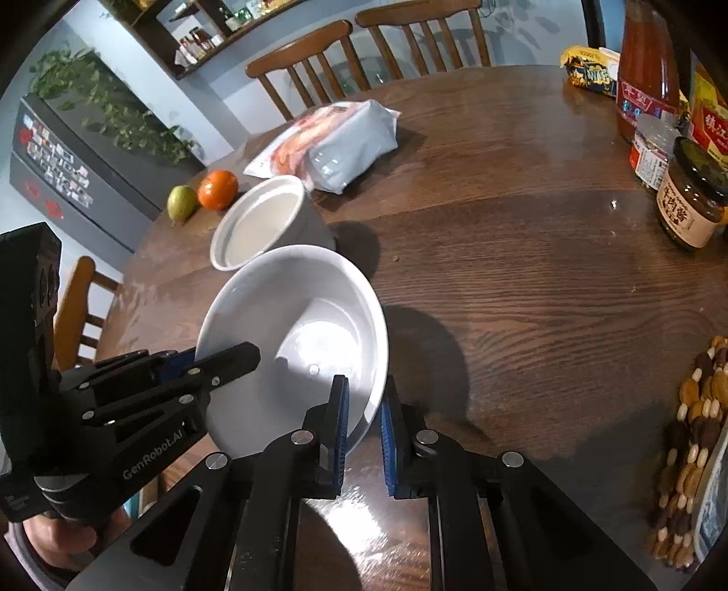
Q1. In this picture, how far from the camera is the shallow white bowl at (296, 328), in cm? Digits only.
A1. 17.9

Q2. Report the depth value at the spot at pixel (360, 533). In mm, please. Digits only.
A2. 125

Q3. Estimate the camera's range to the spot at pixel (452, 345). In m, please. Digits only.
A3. 0.155

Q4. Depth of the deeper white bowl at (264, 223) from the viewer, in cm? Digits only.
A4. 20.8

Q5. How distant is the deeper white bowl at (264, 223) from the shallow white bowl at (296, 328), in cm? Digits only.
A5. 9.4

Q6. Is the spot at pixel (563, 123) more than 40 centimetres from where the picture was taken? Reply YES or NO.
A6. NO

